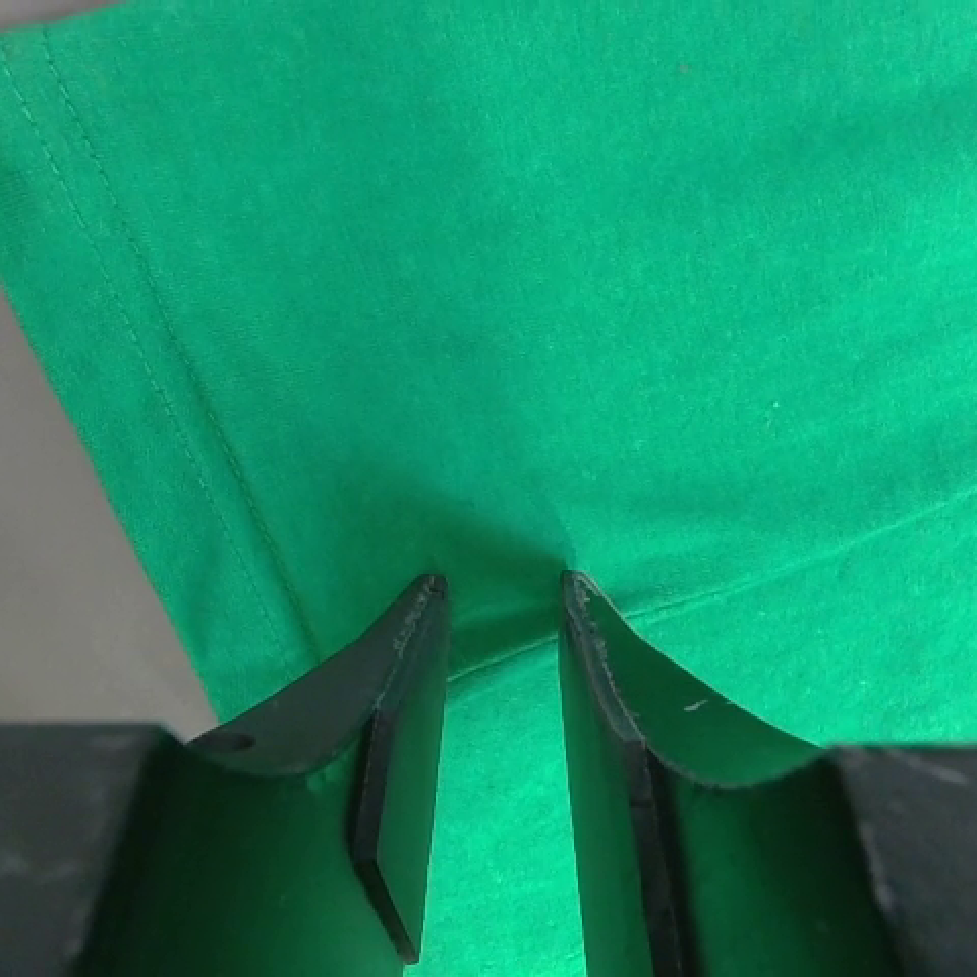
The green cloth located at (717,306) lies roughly 6.5 cm from the fingertips.
